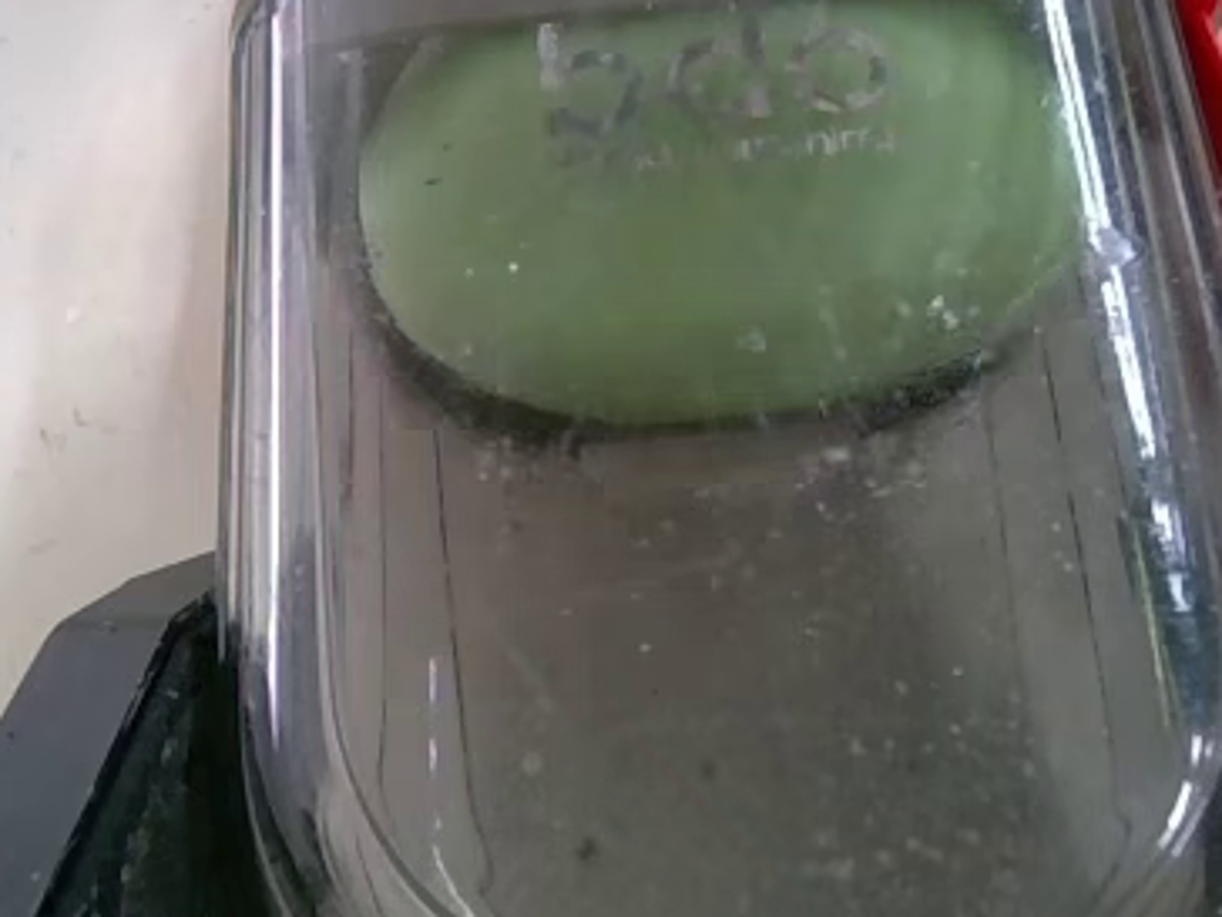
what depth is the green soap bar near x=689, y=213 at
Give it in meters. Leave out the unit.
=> 0.084
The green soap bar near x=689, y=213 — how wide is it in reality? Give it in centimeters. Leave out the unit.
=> 2.7
